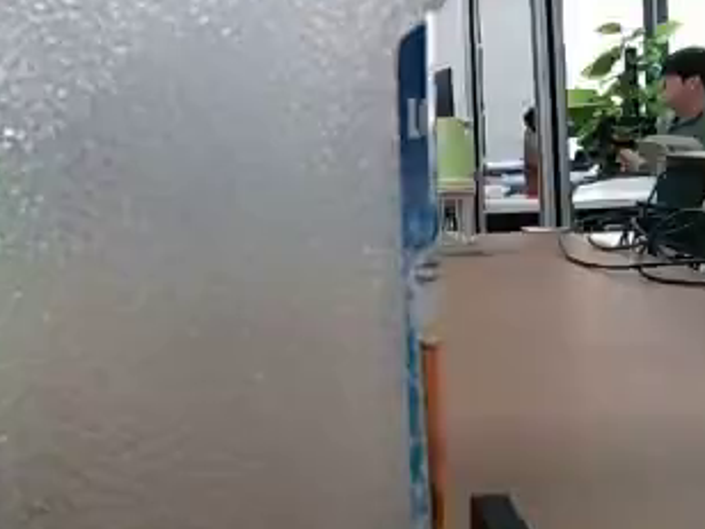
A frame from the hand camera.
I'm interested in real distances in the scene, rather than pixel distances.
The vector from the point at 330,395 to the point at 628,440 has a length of 40.0 cm.
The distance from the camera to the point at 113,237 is 10.4 cm.
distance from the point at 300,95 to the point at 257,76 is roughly 0.6 cm
